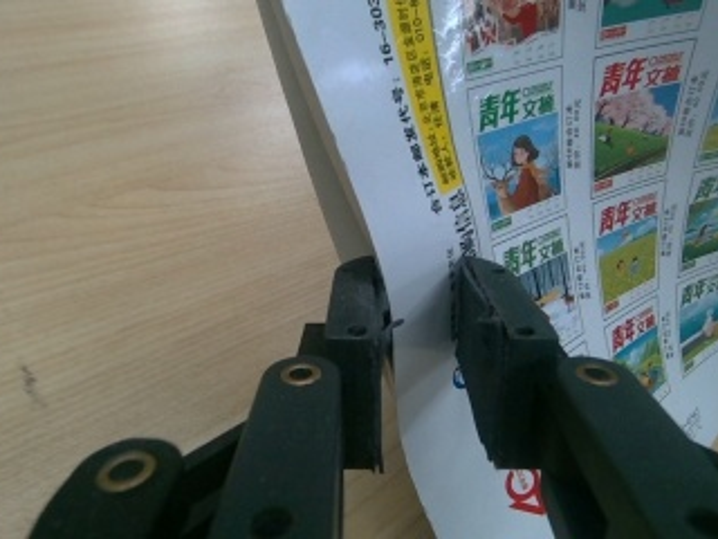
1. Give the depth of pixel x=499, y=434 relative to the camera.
Approximately 7.8 cm
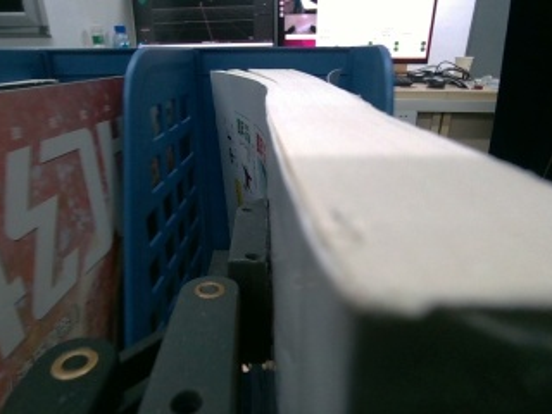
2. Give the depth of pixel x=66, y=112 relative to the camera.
Approximately 9.9 cm
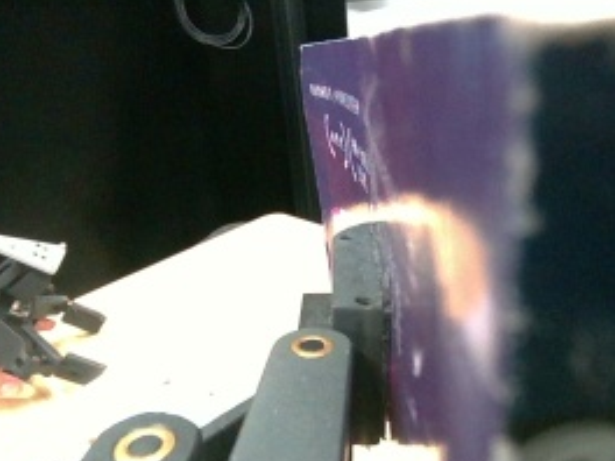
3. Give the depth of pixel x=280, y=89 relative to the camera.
Approximately 178.1 cm
